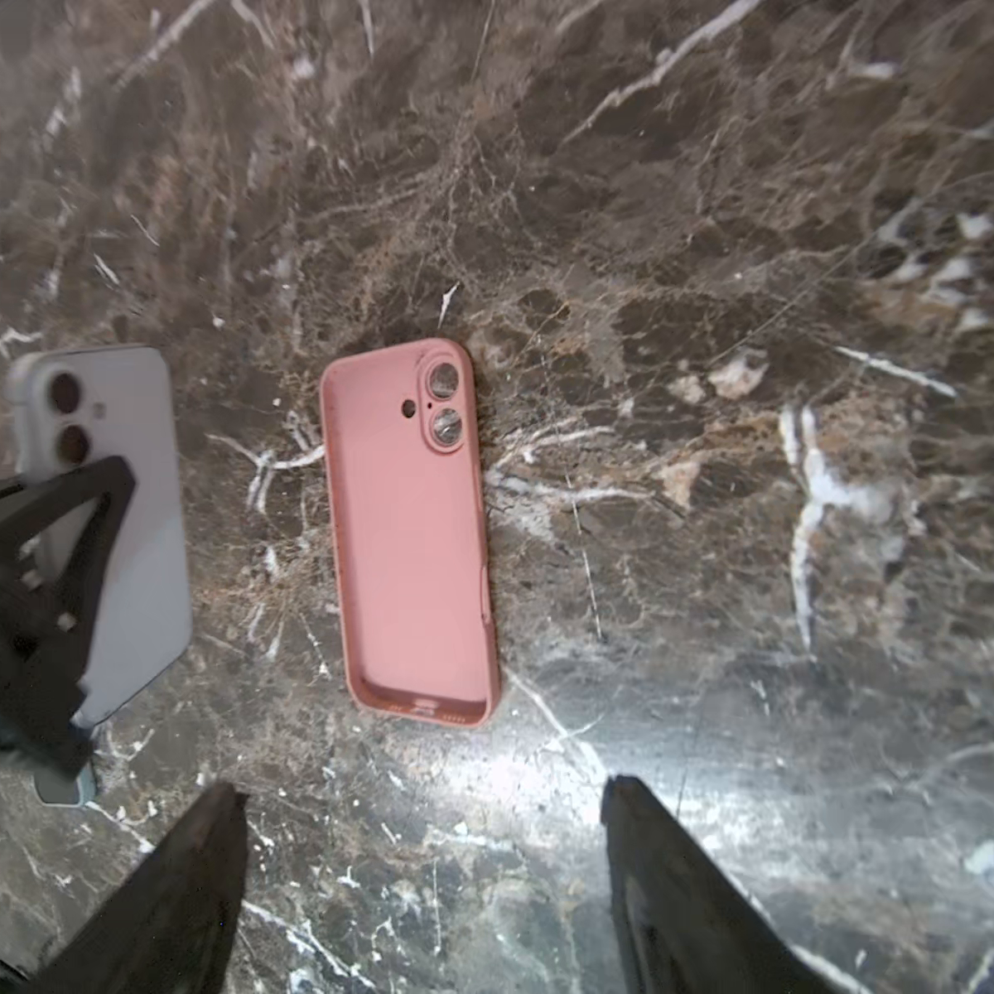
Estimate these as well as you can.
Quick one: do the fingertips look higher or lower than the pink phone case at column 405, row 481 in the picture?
Lower.

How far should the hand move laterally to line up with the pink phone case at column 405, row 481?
Left by 0.4 in.

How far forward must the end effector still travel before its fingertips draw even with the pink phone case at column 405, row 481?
Approximately 6.2 in.

